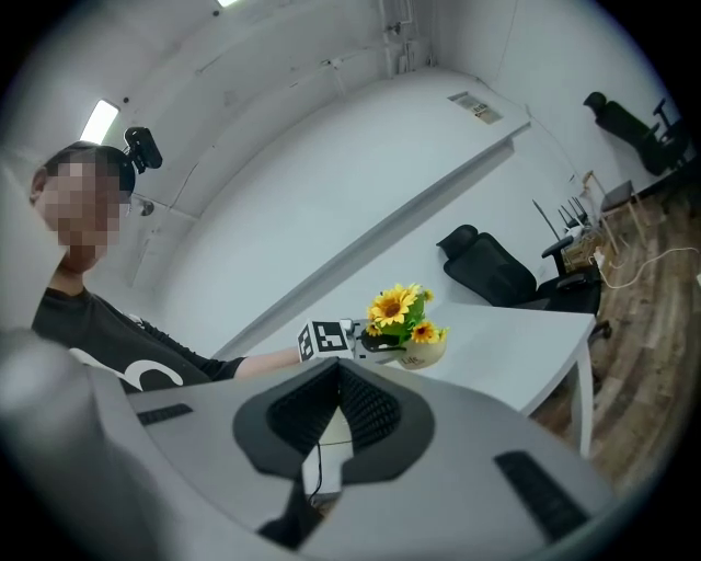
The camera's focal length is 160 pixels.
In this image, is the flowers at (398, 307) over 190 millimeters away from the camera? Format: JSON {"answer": true}
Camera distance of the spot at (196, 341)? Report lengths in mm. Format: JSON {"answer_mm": 1371}
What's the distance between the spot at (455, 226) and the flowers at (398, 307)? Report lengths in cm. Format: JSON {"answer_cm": 113.9}
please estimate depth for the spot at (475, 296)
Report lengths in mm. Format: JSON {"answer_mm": 1013}
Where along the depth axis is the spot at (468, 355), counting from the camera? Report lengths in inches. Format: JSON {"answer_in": 16.0}
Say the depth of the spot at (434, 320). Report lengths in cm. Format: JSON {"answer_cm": 88.6}
